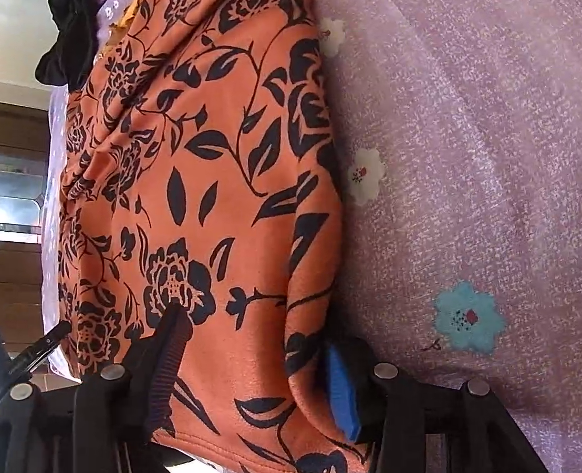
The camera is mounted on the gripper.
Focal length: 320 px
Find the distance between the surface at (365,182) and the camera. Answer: 0.115 m
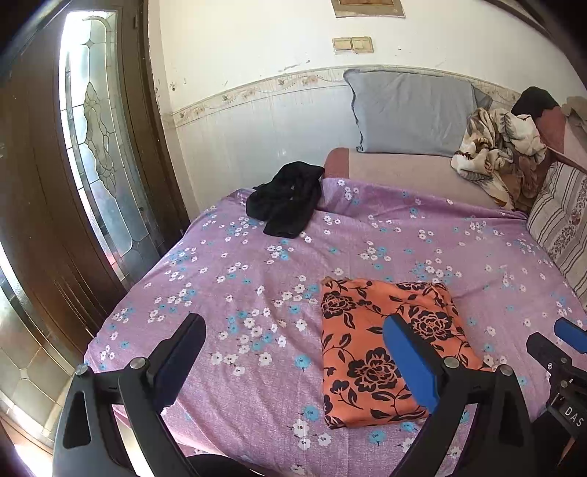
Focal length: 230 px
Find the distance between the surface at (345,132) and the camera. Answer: 0.875 m
